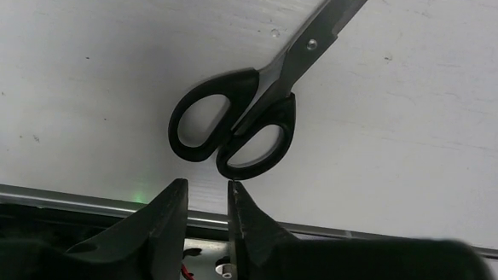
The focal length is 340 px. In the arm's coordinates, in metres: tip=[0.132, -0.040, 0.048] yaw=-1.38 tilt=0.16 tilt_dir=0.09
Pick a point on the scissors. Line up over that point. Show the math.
Scissors: at (243, 120)
Spot straight below the gripper: (207, 132)
Offset right in the picture ≈ 0.019 m
Offset up in the picture ≈ 0.009 m
Picture right, in the arm's axes = (cos(yaw), sin(yaw)) = (cos(-1.38), sin(-1.38)) = (0.190, -0.982)
Picture up, in the arm's axes = (-sin(yaw), cos(yaw)) = (0.982, 0.190)
Move = offset right × picture right + offset up × picture up = 0.019 × (0.190, -0.982) + 0.009 × (0.982, 0.190) = (0.012, -0.017) m
Target = tip + move = (0.132, -0.040) + (0.012, -0.017) = (0.144, -0.057) m
Distance to move = √(0.012² + (-0.017)²) = 0.021 m
Lined up before the move (within 0.02 m)? 0.021 ≥ 0.02, so no
